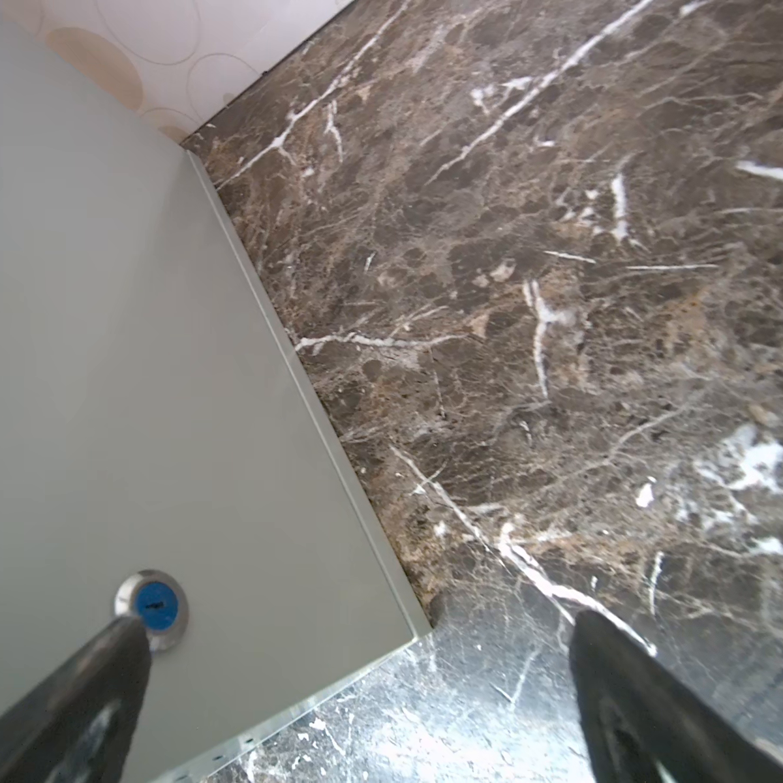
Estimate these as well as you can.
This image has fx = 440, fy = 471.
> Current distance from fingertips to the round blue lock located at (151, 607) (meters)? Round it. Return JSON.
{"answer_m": 0.09}
